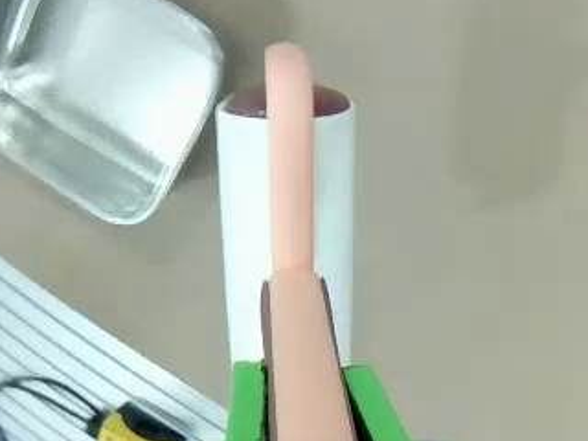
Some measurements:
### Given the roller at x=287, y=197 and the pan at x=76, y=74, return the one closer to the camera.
the roller

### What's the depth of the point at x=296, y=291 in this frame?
16.5 centimeters

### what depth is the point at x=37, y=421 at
73.5 centimeters

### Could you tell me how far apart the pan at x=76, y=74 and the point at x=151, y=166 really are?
8.2 centimeters

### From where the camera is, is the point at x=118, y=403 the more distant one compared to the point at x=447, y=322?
yes

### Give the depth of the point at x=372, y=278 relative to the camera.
39.7 centimeters

